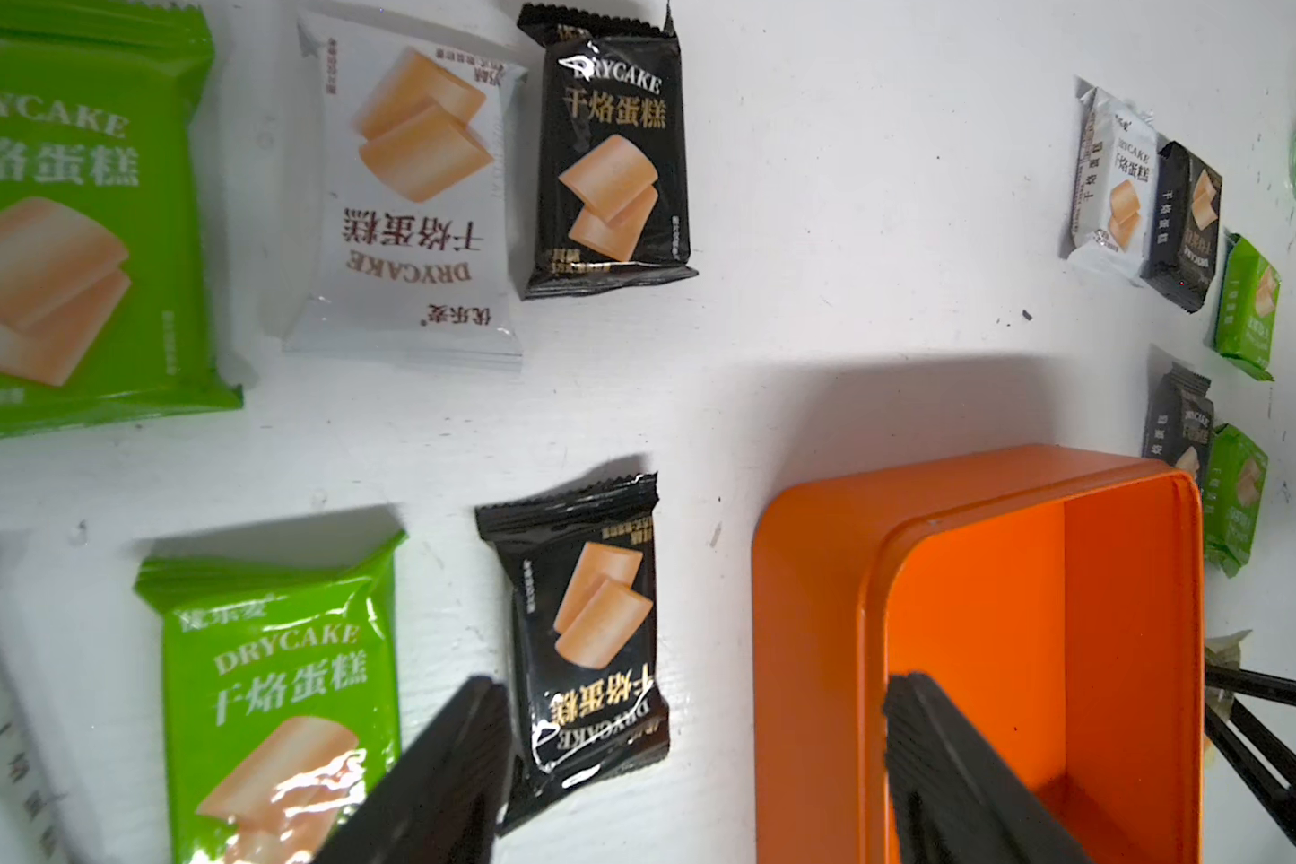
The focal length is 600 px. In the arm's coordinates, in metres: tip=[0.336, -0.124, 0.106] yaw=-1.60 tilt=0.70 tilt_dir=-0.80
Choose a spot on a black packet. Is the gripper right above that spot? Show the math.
Black packet: pixel (585, 641)
Going straight down, the gripper lands at: (552, 559)
Error right in the image ≈ 0.009 m
Error up in the image ≈ -0.023 m
Image right, in the arm's axes = (cos(yaw), sin(yaw)) = (cos(-1.60), sin(-1.60)) = (-0.029, -1.000)
Image up, in the arm's axes = (-sin(yaw), cos(yaw)) = (1.000, -0.029)
Move = error right · image right + error up · image up = 0.009 · (-0.029, -1.000) + (-0.023) · (1.000, -0.029) = (-0.023, -0.008) m
New position = tip + move = (0.336, -0.124) + (-0.023, -0.008) = (0.313, -0.132) m
Length of the move = √((-0.023)² + (-0.008)²) = 0.024 m
Lined up (within 0.02 m)? 0.024 ≥ 0.02, so no
